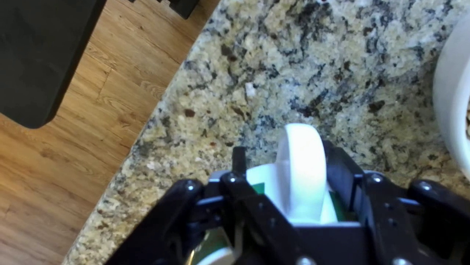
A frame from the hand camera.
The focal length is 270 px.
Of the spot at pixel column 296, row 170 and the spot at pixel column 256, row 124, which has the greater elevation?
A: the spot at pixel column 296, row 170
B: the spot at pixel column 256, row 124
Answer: A
